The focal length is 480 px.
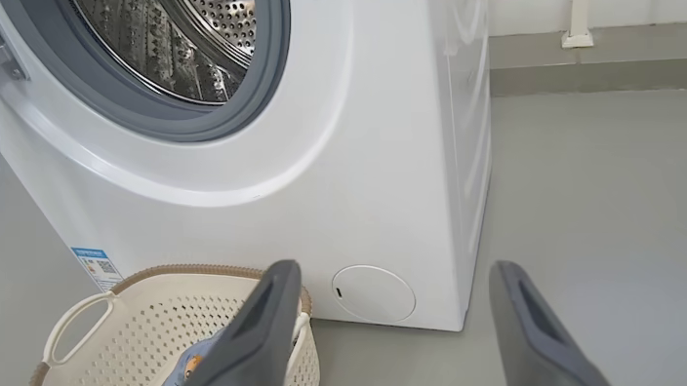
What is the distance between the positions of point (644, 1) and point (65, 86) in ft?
4.129

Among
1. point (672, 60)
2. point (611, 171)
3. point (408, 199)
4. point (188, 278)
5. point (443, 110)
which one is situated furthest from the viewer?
point (672, 60)

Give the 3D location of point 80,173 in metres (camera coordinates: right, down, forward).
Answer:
(-0.325, -0.024, 0.620)

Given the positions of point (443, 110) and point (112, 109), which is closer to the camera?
point (443, 110)

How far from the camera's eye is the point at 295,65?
1.498 feet

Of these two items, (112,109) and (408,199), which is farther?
(112,109)

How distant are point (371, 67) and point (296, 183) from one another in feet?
0.532

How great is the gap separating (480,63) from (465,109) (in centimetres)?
15.0

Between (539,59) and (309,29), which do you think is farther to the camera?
(539,59)

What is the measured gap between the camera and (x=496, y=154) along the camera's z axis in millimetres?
952

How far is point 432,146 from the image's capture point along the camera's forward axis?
0.437 meters

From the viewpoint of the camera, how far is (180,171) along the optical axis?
0.589m

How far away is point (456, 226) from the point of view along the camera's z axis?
20.13 inches

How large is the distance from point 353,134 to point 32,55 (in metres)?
0.378

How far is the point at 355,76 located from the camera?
1.381 ft

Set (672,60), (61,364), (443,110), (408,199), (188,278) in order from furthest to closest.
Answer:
(672,60), (188,278), (61,364), (408,199), (443,110)

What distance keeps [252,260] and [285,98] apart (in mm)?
234

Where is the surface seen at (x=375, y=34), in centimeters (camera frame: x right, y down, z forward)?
(2.6, -12.9, 39.4)

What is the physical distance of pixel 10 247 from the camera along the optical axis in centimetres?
106.4

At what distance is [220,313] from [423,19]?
46.2 cm

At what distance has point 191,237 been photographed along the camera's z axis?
630mm

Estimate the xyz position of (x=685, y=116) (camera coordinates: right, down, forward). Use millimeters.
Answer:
(695, -156, 930)

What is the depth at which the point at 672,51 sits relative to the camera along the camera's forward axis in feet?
3.369
